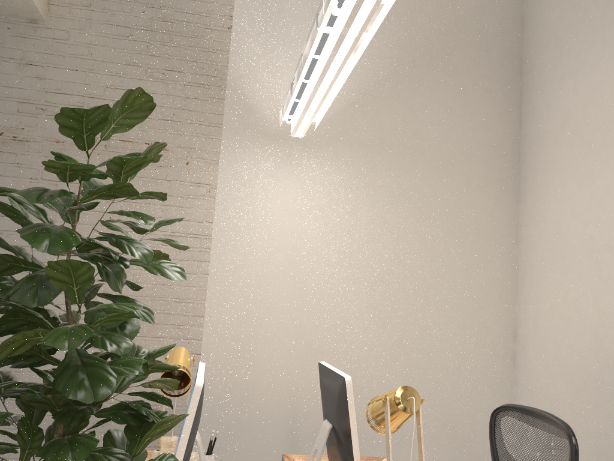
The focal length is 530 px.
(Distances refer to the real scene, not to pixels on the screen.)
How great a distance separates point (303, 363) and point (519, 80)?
2.39 meters

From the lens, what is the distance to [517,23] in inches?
145

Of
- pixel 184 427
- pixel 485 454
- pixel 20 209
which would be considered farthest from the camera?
pixel 485 454

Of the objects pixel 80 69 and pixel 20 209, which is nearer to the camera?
pixel 20 209

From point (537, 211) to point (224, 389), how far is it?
7.20 feet

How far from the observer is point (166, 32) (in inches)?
128

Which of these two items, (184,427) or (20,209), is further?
(184,427)

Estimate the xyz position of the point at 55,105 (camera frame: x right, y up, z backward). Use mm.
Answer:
(-1456, 768, -3077)

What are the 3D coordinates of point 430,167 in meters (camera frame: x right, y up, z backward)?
(0.80, 0.46, -3.45)

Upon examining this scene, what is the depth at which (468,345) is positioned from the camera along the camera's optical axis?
3364mm

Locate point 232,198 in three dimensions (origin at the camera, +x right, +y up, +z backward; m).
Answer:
(-0.45, 0.24, -3.20)

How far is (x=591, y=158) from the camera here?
2.88 metres

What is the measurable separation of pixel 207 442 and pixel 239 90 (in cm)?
209

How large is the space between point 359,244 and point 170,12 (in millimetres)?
1835

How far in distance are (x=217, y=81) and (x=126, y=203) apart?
0.93 metres

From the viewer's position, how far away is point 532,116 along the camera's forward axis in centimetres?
347

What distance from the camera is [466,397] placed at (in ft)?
10.9

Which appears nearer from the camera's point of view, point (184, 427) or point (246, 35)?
point (184, 427)

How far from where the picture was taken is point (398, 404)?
155 centimetres

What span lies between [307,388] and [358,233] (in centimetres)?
99

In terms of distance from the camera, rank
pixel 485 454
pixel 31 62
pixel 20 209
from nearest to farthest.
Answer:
pixel 20 209 → pixel 31 62 → pixel 485 454

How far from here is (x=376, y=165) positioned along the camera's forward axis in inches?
133

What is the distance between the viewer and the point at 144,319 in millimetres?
942
